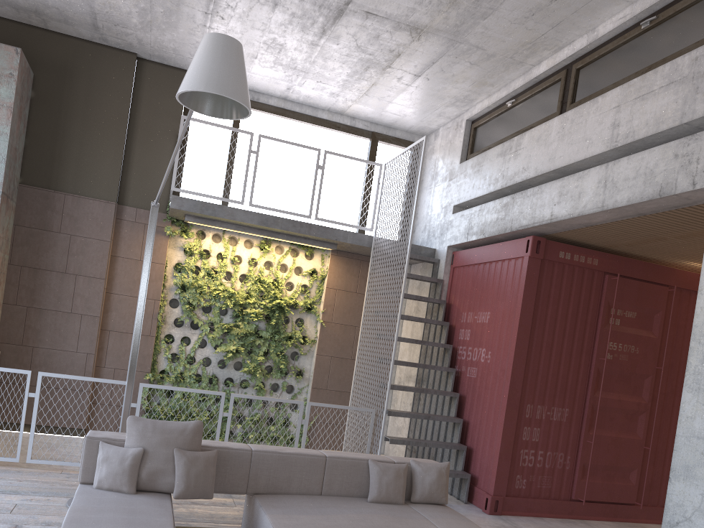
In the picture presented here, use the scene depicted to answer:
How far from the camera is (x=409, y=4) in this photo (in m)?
6.62

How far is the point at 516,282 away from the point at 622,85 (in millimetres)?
2231

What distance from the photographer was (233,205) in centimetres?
929

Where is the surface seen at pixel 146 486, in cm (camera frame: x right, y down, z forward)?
(-151, 162, 443)

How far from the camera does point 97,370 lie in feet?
27.5

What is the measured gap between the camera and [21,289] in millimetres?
8101

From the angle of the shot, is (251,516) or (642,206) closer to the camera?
(251,516)

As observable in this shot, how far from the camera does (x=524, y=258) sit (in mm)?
7023

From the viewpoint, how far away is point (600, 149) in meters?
6.01

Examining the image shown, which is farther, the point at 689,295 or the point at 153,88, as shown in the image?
the point at 153,88

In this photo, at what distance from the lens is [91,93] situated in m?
8.59

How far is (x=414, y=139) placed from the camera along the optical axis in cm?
1021

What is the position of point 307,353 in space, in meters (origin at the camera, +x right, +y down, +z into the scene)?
(-0.68, 1.34, 9.42)

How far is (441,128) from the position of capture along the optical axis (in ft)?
32.0

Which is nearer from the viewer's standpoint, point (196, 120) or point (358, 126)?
point (196, 120)

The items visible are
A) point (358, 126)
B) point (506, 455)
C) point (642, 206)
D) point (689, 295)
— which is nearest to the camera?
point (642, 206)

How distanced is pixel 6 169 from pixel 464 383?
598 centimetres

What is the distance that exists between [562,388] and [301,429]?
4.04 meters

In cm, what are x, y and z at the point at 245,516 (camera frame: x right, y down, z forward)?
(-89, 208, 499)

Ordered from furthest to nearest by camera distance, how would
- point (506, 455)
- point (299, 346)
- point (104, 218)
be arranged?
point (299, 346) → point (104, 218) → point (506, 455)

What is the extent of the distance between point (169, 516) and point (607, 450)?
5.26 metres

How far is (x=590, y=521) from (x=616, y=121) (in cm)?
437

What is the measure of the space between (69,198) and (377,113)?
442cm
